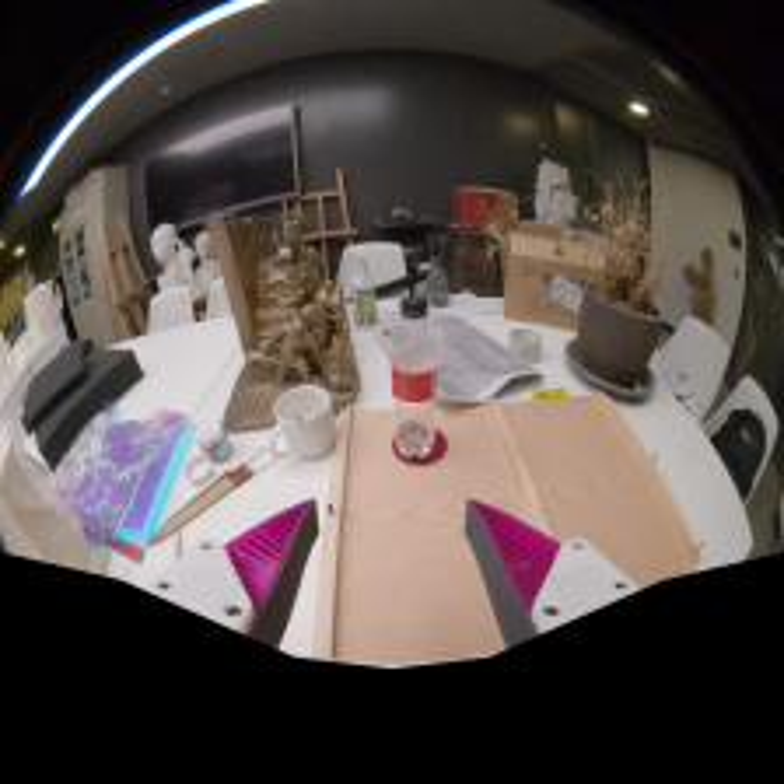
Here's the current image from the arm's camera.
1. Looking at the white mug at column 313, row 432, how wide is it? Answer in inches.
3 inches
2. What's the camera's distance to the red disc? Answer in inches.
19 inches
3. Measure the straight-line distance from the tan box at column 540, row 253 to the red disc at column 439, row 446. Answer in inches.
26 inches
4. closer one? the white mug at column 313, row 432 / the tan box at column 540, row 253
the white mug
